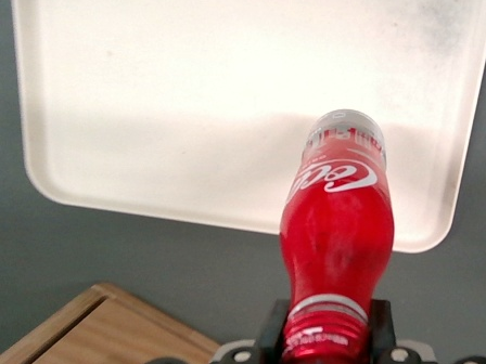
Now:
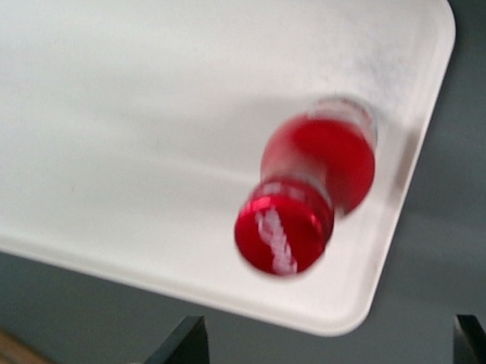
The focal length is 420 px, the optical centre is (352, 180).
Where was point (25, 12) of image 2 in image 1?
[137, 2]
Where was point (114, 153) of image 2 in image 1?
[217, 115]
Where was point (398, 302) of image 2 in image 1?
[474, 218]
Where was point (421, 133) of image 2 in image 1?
[481, 60]
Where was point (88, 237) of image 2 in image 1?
[198, 194]
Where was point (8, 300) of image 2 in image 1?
[131, 262]
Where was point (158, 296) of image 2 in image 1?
[262, 241]
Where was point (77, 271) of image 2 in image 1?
[189, 227]
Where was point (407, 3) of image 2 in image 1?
out of view
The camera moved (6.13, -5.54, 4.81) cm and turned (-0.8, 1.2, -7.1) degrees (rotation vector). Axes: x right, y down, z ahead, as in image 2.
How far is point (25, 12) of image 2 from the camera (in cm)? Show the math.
In image 1: (137, 2)
Lens distortion: small
Without the rotation = (137, 2) rotated by (0.8, -1.2, 7.1) degrees = (149, -33)
Parallax in x = 149 − 25 = 124 px
Pixels from centre = 149 − 352 = -203 px
Depth = (focal length × move right − pixels from centre × move ahead) / parallax = (420 × 6.13 − (-203) × 4.81) / 124 = (2574.6 − (-976.43)) / 124 = 3551.03 / 124 = 28.6 cm
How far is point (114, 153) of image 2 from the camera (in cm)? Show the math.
In image 1: (217, 115)
Lens distortion: small
Without the rotation = (217, 115) rotated by (0.8, -1.2, 7.1) degrees = (216, 92)
Parallax in x = 216 − 114 = 102 px
Pixels from centre = 216 − 352 = -136 px
Depth = (focal length × move right − pixels from centre × move ahead) / parallax = (420 × 6.13 − (-136) × 4.81) / 102 = (2574.6 − (-654.16)) / 102 = 3228.76 / 102 = 31.7 cm
